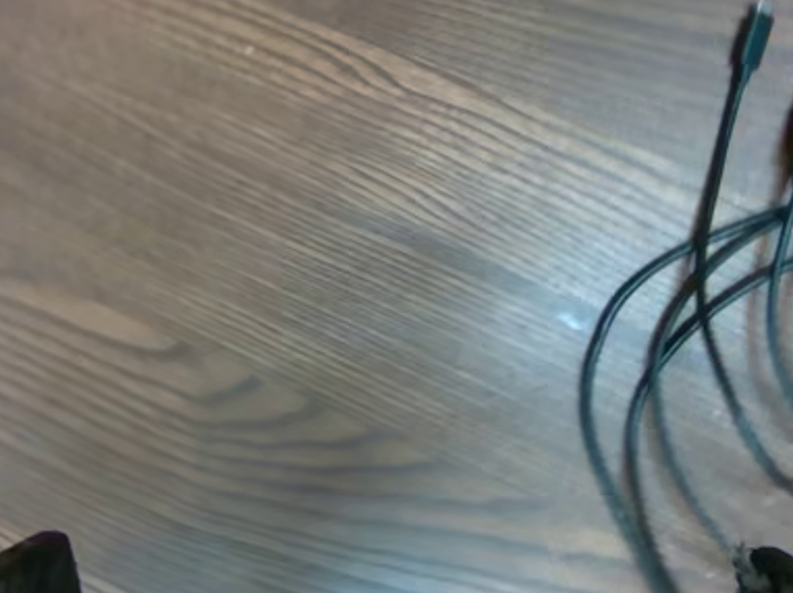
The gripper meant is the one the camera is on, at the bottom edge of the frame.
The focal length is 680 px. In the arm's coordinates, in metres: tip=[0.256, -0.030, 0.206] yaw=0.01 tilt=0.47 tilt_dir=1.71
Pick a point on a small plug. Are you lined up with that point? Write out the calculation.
Small plug: pixel (754, 30)
Where the gripper would land: (443, 416)
Offset right in the image ≈ 0.137 m
Offset up in the image ≈ 0.175 m
Image right, in the arm's axes = (cos(yaw), sin(yaw)) = (cos(0.01), sin(0.01)) = (1.000, 0.010)
Image up, in the arm's axes = (-sin(yaw), cos(yaw)) = (-0.010, 1.000)
Move = offset right × image right + offset up × image up = 0.137 × (1.000, 0.010) + 0.175 × (-0.010, 1.000) = (0.135, 0.176) m
Target = tip + move = (0.256, -0.030) + (0.135, 0.176) = (0.391, 0.146) m
Length of the move = √(0.135² + 0.176²) = 0.222 m
Lined up (within 0.02 m)? 0.222 ≥ 0.02, so no
